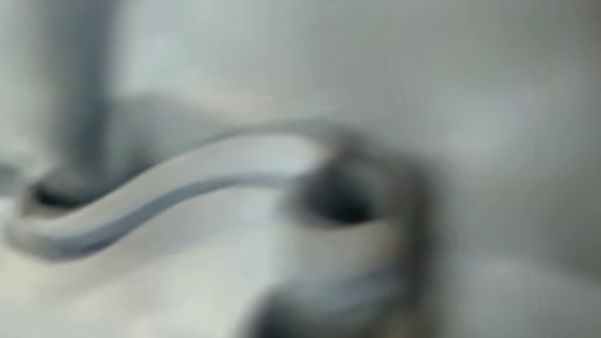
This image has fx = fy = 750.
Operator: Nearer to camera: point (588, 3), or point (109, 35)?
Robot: point (588, 3)
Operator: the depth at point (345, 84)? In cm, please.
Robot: 13.1 centimetres
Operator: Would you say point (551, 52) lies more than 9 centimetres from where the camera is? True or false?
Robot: true
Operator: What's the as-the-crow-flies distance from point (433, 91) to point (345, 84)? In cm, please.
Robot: 1.5 centimetres
